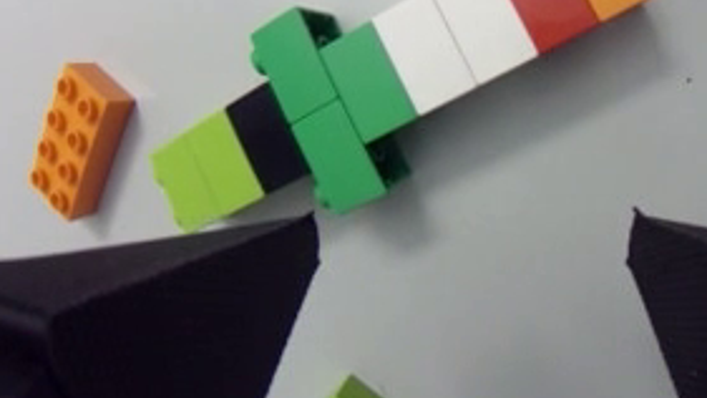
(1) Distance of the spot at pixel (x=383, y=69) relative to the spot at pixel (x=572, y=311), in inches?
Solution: 4.2 in
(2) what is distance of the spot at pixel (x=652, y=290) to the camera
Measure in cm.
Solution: 9.8 cm
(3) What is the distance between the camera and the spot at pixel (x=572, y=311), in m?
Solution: 0.189 m
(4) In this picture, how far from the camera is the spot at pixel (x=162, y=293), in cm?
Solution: 7.1 cm
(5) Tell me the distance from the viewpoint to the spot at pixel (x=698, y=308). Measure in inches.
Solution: 3.0 in
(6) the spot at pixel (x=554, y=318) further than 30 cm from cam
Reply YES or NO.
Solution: NO
